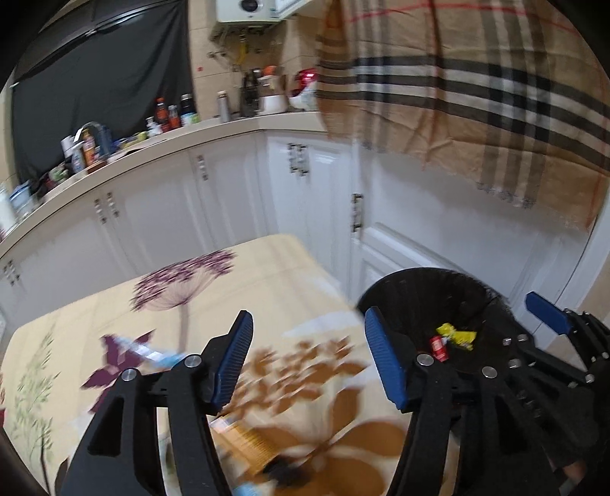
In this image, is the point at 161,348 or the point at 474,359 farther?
the point at 474,359

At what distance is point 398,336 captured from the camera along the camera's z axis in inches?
3.57

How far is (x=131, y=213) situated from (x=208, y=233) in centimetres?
40.1

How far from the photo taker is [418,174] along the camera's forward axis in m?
0.437

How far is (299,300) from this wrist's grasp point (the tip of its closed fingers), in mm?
122

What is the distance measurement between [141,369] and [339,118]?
585 mm

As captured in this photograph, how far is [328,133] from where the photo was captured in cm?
47.3

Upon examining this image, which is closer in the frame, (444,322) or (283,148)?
(444,322)

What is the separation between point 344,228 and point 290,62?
113.4 centimetres

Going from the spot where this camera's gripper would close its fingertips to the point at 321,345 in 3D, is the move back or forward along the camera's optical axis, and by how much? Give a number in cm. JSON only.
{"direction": "forward", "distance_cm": 7.2}

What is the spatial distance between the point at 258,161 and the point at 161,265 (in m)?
0.692

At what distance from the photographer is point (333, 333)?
8.37 inches

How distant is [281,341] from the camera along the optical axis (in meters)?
0.211

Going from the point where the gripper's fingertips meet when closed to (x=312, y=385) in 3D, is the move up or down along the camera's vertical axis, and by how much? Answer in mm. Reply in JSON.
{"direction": "down", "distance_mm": 72}

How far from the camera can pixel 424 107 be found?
29.7 cm

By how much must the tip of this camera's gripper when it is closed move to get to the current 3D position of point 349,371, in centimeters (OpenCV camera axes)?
(3.5, 6.2, 4.9)

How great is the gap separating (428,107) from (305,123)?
453mm

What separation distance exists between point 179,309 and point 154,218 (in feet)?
2.775

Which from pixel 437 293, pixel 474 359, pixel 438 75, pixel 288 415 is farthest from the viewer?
pixel 437 293

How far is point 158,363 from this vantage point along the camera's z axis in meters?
0.161

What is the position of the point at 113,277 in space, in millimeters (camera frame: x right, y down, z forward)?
(-951, 105, 841)

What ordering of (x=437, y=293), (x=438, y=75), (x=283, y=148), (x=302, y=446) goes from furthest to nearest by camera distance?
1. (x=283, y=148)
2. (x=437, y=293)
3. (x=438, y=75)
4. (x=302, y=446)

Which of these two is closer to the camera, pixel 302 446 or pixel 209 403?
pixel 209 403

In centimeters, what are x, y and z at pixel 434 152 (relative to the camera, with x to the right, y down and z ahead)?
(21.1, -17.4, 32.3)

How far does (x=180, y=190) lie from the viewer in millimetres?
888

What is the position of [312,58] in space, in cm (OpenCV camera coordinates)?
(2.6, -115.8, 100.5)

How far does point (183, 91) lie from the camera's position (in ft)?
3.491
